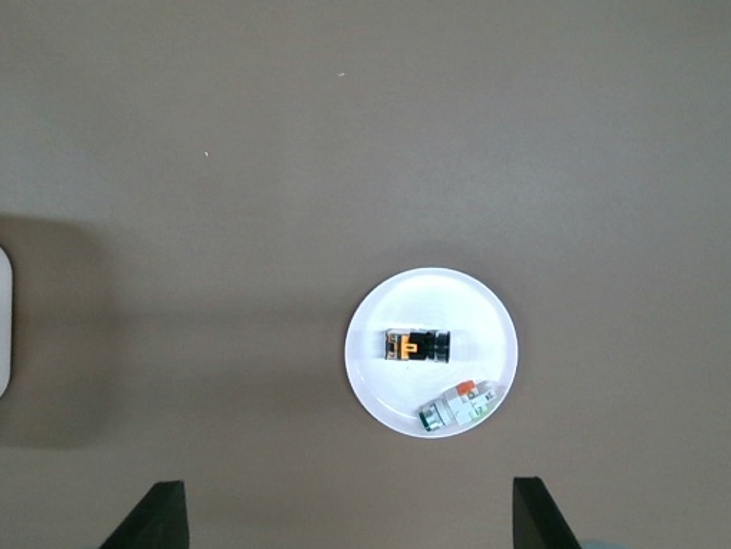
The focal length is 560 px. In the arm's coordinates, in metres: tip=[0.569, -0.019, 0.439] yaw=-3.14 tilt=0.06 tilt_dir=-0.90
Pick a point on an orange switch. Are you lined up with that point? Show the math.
Orange switch: at (419, 346)
Going straight down, the gripper lands at: (386, 313)
Gap right in the image ≈ 0.034 m
Gap up in the image ≈ -0.029 m
Image right, in the arm's axes = (cos(yaw), sin(yaw)) = (cos(-3.14), sin(-3.14)) = (-1.000, -0.002)
Image up, in the arm's axes = (-sin(yaw), cos(yaw)) = (0.002, -1.000)
Move = gap right × image right + gap up × image up = 0.034 × (-1.000, -0.002) + (-0.029) × (0.002, -1.000) = (-0.034, 0.029) m
Goal = tip + move = (0.569, -0.019) + (-0.034, 0.029) = (0.535, 0.010) m
Distance to move = √((-0.034)² + 0.029²) = 0.045 m
Lined up (within 0.02 m)? 0.045 ≥ 0.02, so no
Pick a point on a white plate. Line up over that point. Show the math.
White plate: at (370, 327)
Going straight down, the gripper lands at: (386, 313)
Gap right in the image ≈ -0.018 m
Gap up in the image ≈ -0.015 m
Image right, in the arm's axes = (cos(yaw), sin(yaw)) = (cos(-3.14), sin(-3.14)) = (-1.000, -0.002)
Image up, in the arm's axes = (-sin(yaw), cos(yaw)) = (0.002, -1.000)
Move = gap right × image right + gap up × image up = -0.018 × (-1.000, -0.002) + (-0.015) × (0.002, -1.000) = (0.018, 0.015) m
Goal = tip + move = (0.569, -0.019) + (0.018, 0.015) = (0.587, -0.004) m
Distance to move = √(0.018² + 0.015²) = 0.023 m
Lined up already (within 0.02 m)? 0.023 ≥ 0.02, so no
